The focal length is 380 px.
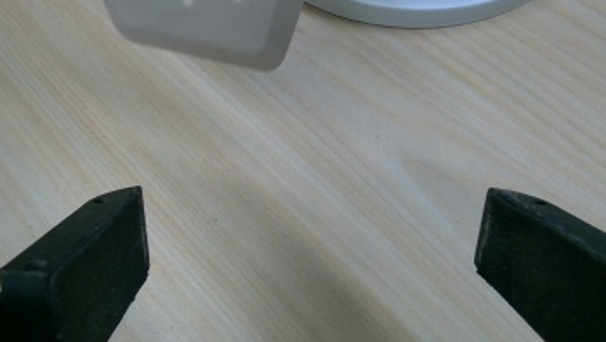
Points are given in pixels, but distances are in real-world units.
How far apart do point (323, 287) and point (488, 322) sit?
0.212 ft

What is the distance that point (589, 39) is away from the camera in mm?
191

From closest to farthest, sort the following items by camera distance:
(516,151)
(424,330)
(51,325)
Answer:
(51,325)
(424,330)
(516,151)

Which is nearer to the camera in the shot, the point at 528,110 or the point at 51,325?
the point at 51,325

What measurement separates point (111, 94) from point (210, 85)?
5.0 cm

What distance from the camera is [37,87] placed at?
0.606ft

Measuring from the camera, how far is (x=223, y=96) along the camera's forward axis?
0.182m

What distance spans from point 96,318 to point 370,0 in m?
0.176

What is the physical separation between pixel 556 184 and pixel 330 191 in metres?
0.096

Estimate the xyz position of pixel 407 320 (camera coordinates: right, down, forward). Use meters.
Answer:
(0.040, 0.059, 0.149)

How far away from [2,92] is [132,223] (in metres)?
0.160

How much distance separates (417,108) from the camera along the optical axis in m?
0.179

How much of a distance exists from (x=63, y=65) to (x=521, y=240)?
8.40 inches

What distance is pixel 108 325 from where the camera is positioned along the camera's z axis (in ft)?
0.241

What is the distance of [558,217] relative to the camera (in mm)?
81

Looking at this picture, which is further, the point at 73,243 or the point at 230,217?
the point at 230,217

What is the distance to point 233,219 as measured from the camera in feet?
0.532

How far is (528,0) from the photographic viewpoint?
0.645 ft

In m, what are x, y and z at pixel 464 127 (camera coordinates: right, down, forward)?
(0.073, -0.020, 0.176)

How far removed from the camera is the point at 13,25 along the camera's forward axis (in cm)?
19.8

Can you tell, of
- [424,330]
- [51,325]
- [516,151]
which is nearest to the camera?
[51,325]

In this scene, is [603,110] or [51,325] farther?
[603,110]

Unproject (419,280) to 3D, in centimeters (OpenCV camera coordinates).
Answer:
(4.6, 4.4, 15.4)
